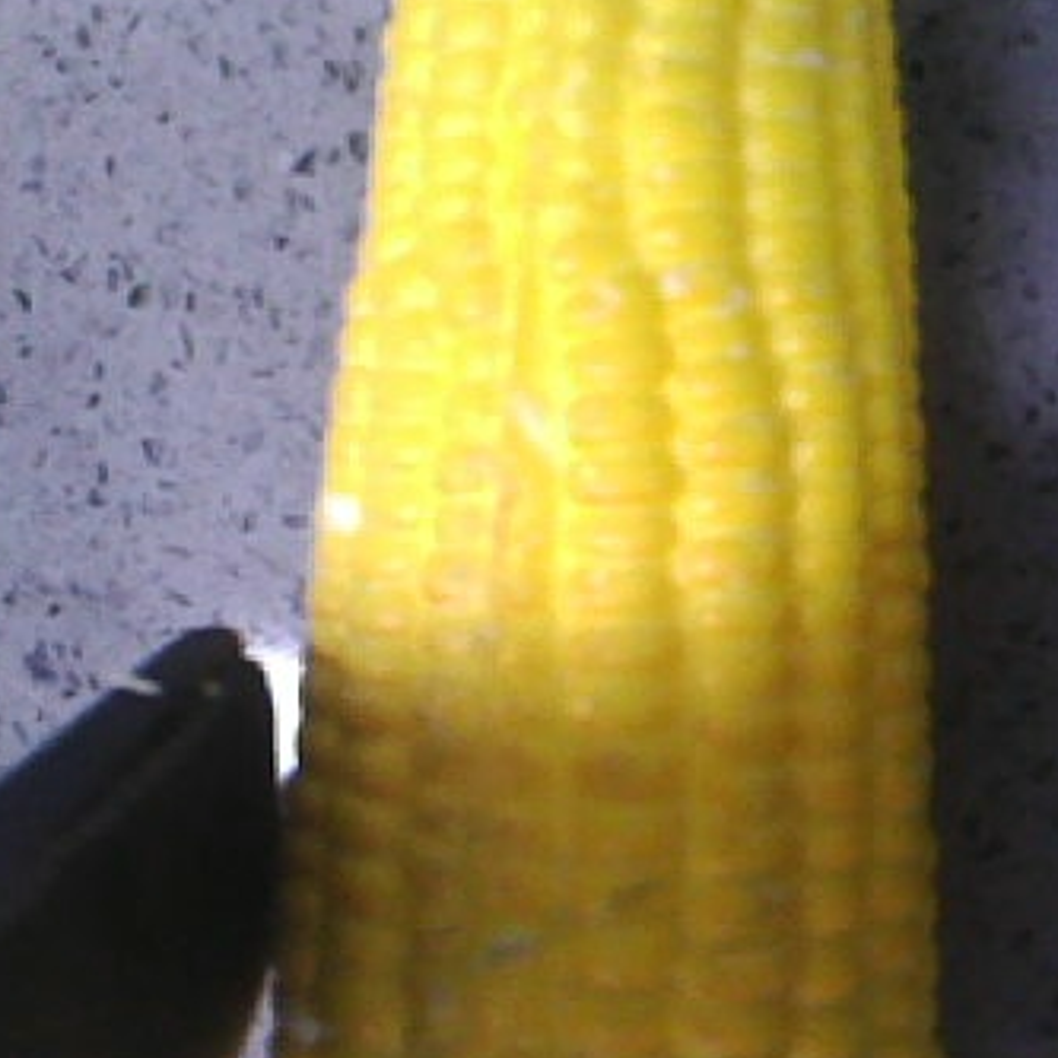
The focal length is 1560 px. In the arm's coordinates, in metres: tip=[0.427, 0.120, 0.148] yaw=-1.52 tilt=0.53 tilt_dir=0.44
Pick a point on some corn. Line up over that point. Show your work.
Corn: pixel (611, 846)
Spot straight below the gripper: (751, 732)
Error right in the picture ≈ -0.006 m
Error up in the picture ≈ -0.006 m
Picture right, in the arm's axes = (cos(yaw), sin(yaw)) = (cos(-1.52), sin(-1.52)) = (0.051, -0.999)
Picture up, in the arm's axes = (-sin(yaw), cos(yaw)) = (0.999, 0.051)
Move = error right * picture right + error up * picture up = -0.006 * (0.051, -0.999) + (-0.006) * (0.999, 0.051) = (-0.006, 0.006) m
New position = tip + move = (0.427, 0.120) + (-0.006, 0.006) = (0.421, 0.126) m
Distance to move = sqrt((-0.006)^2 + 0.006^2) = 0.008 m
Already lined up (within 0.02 m)? 0.008 < 0.02, so yes
